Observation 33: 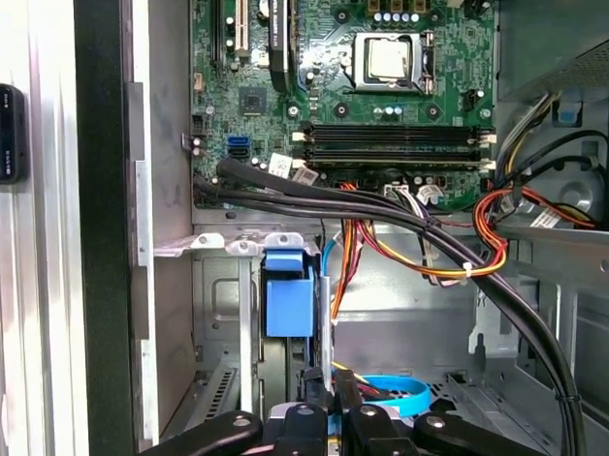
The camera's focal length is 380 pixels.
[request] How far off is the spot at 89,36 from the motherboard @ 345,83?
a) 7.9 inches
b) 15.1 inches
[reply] a)
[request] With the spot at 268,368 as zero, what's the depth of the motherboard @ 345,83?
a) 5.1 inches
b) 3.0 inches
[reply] a)
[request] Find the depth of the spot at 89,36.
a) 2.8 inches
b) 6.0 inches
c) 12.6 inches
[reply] b)
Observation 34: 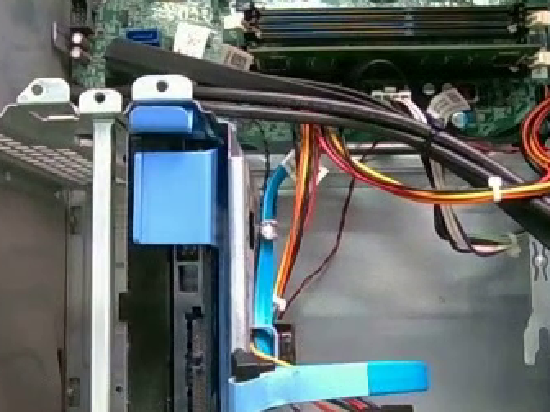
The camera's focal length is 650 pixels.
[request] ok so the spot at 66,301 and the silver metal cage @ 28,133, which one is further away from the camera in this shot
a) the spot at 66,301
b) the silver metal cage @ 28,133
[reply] a)
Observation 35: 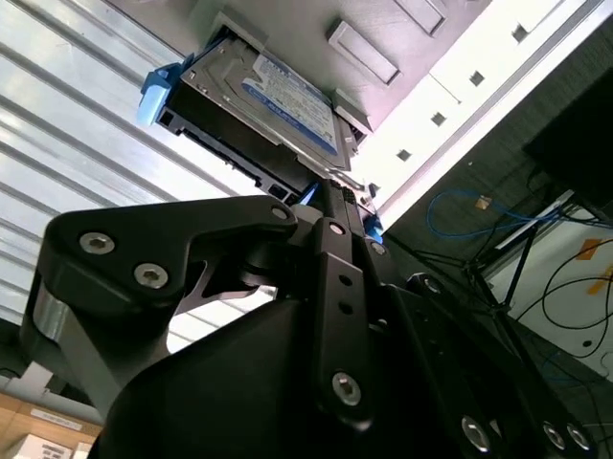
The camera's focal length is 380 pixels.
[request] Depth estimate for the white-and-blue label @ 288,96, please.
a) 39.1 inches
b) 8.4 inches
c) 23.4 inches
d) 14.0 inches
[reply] b)
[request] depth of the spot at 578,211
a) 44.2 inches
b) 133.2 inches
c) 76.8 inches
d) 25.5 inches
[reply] a)
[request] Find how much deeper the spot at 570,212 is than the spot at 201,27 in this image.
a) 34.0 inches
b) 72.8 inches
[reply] a)
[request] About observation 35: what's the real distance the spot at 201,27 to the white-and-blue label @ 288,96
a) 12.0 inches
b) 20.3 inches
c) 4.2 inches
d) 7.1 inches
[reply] c)
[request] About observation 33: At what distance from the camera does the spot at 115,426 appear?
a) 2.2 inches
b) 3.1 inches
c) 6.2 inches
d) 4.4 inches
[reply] c)
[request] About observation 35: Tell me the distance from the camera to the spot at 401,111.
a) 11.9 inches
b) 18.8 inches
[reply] a)
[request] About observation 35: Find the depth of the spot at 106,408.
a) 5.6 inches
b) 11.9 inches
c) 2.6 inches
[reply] c)
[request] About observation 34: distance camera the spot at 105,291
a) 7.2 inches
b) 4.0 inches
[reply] a)
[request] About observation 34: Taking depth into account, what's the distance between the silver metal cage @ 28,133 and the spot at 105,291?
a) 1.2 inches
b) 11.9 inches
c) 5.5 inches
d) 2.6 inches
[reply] d)
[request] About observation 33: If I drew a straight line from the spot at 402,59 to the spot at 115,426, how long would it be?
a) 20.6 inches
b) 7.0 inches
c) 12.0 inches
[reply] c)
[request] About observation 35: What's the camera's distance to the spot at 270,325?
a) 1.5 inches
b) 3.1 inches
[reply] b)
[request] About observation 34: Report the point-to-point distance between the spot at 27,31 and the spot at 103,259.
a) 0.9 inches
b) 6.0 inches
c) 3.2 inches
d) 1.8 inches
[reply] b)
